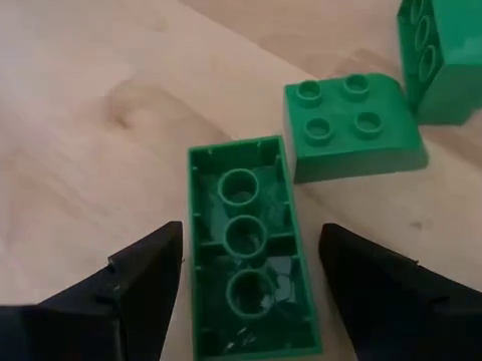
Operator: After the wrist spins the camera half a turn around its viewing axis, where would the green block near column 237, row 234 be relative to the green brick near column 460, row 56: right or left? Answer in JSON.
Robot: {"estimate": "right"}
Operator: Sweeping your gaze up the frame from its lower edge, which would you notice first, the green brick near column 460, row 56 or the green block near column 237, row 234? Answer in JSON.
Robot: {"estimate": "the green block"}
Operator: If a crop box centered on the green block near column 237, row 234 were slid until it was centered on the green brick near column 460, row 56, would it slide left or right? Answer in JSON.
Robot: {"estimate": "right"}
